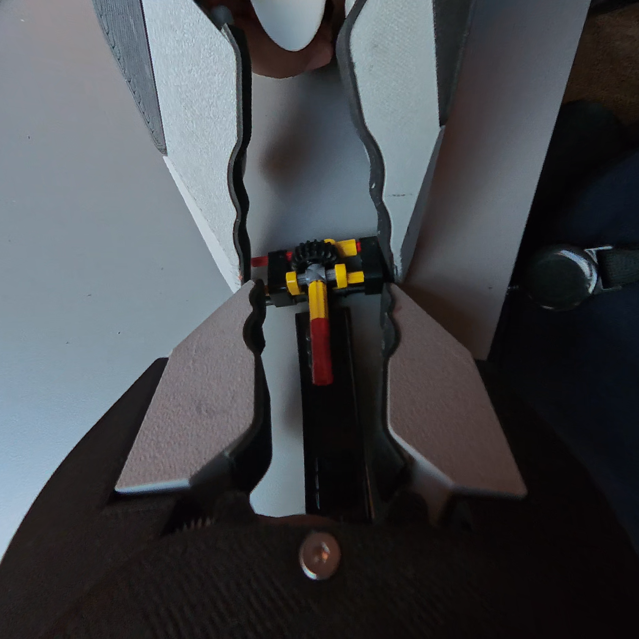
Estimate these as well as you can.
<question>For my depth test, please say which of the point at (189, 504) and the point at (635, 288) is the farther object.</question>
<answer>I'd go with the point at (635, 288).</answer>
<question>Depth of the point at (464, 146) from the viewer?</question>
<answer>The depth is 166 mm.</answer>
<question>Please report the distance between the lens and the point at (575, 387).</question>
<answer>Around 165 mm.</answer>
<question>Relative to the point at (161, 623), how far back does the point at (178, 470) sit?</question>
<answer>The gap is 22 mm.</answer>
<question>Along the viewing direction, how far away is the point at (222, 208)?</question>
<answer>That's 122 mm.</answer>
